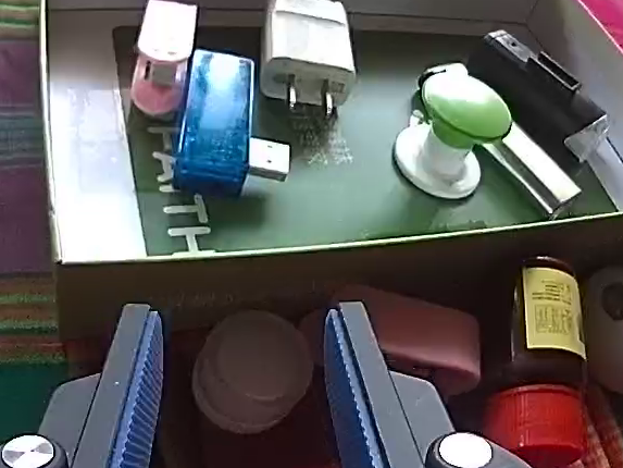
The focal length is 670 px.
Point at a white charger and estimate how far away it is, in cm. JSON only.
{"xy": [307, 54], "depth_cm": 23.7}
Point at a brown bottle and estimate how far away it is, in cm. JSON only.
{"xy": [545, 337], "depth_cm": 16.0}
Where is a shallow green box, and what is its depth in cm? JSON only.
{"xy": [348, 275], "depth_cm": 17.0}
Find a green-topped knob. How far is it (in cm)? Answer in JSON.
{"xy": [457, 120], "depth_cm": 21.0}
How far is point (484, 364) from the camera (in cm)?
17.1
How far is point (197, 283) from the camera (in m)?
0.156
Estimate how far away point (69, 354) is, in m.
0.165
